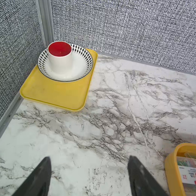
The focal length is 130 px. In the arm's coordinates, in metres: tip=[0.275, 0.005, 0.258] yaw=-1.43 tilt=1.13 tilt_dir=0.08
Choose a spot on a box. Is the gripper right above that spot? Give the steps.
Box: pixel (171, 163)
Where the gripper would land: (75, 185)
Gap right in the picture ~ 0.223 m
Gap up in the picture ~ 0.036 m
Picture right, in the arm's axes = (cos(yaw), sin(yaw)) = (cos(-1.43), sin(-1.43)) = (0.140, -0.990)
Picture up, in the arm's axes = (-sin(yaw), cos(yaw)) = (0.990, 0.140)
Move = gap right * picture right + gap up * picture up = 0.223 * (0.140, -0.990) + 0.036 * (0.990, 0.140) = (0.067, -0.216) m
Target = tip + move = (0.275, 0.005) + (0.067, -0.216) = (0.342, -0.211) m
Distance to move = sqrt(0.067**2 + (-0.216)**2) = 0.226 m
Lined up (within 0.02 m)? 0.226 >= 0.02, so no
